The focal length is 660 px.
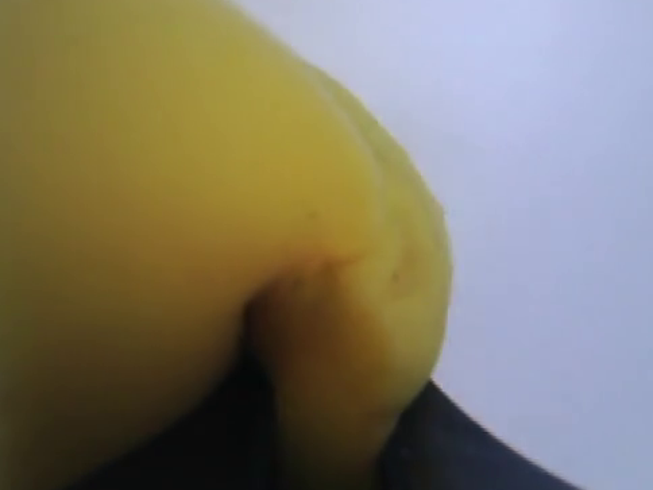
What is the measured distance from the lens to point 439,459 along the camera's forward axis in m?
0.074

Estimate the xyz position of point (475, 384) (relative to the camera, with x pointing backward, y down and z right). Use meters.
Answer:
(-0.153, 0.031, 0.034)

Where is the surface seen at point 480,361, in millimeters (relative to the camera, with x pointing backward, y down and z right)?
(-151, 26, 34)

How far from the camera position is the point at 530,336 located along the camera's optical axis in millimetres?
152

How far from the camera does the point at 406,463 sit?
0.238 feet

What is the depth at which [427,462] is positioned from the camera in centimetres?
7.3

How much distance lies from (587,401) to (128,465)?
128 mm

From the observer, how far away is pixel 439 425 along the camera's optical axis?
3.29 inches

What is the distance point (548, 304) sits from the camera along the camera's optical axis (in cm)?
15.0

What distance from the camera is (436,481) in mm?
68

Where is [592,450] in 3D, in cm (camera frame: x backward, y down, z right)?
(-17.3, 5.1, 6.7)

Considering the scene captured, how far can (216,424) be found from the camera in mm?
82

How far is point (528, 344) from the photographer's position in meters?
0.152
